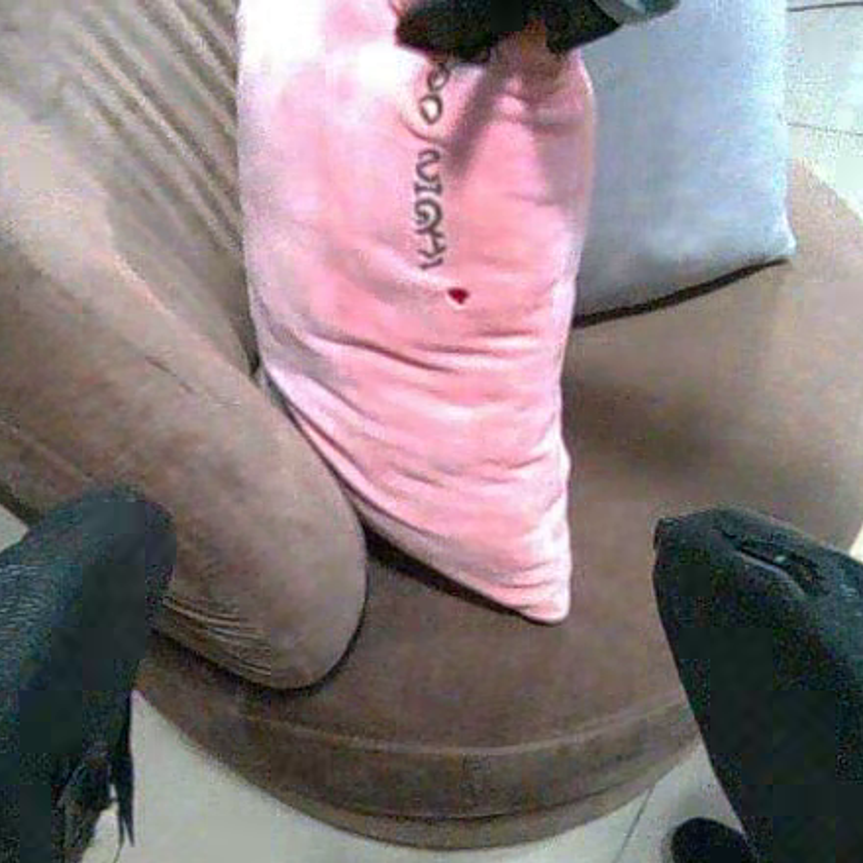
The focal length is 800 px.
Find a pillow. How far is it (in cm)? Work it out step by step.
Location: (422, 316)
Endpoints: (415, 53), (415, 556)
Apparent span = 556 - 53 = 503 px
Physical span ≈ 27.6 cm
Distance from the camera = focal length · physical span / apparent span = 800 · 27.6 / 503 = 43.9 cm
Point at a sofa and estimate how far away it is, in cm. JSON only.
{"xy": [2, 316], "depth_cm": 37.5}
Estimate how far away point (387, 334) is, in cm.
41.8
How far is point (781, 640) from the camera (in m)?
0.074
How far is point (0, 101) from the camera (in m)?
0.487
